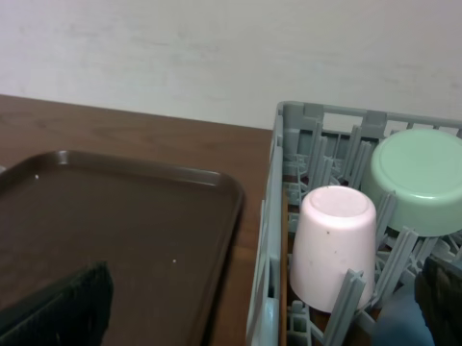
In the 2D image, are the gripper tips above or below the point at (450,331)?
In the 2D image, the gripper tips are above the point at (450,331).
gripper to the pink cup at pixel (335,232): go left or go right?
It's right for the pink cup at pixel (335,232).
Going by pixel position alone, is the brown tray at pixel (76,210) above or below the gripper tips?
In the camera image, the brown tray at pixel (76,210) is above the gripper tips.
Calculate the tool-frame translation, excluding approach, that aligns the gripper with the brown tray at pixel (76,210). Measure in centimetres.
Aligning the claw with the brown tray at pixel (76,210) in the gripper's own frame takes 21.5 centimetres left and 12.0 centimetres down.
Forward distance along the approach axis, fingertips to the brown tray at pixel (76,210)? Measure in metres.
About 0.238 metres along the axis.
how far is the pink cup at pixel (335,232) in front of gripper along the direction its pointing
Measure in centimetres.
Close to 11.5 centimetres.
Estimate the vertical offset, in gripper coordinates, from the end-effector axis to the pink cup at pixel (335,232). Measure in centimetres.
The up/down move of the end effector in its own frame that lines it up with the pink cup at pixel (335,232) is 6.2 centimetres down.
